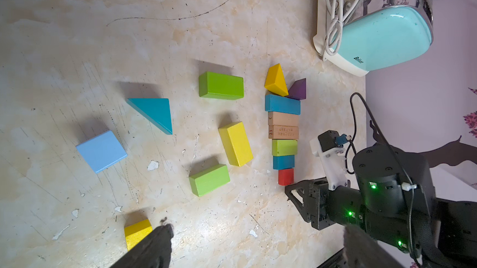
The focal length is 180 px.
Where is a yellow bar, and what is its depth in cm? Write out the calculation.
Pixel: (235, 143)
Edges: (229, 123), (243, 165)
Apparent size = sqrt((243 - 229)**2 + (165 - 123)**2) = 44 px
True size ~ 6.3 cm
Depth = focal length * true size / apparent size = 180 * 6.3 / 44 = 25.8 cm
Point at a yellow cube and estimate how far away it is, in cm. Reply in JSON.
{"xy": [137, 231], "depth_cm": 20.1}
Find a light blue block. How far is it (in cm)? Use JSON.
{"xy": [101, 151], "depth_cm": 17.8}
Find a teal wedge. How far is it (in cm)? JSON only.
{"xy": [156, 113], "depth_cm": 20.9}
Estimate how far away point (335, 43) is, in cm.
38.1
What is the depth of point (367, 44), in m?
0.424
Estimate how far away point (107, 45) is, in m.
0.206
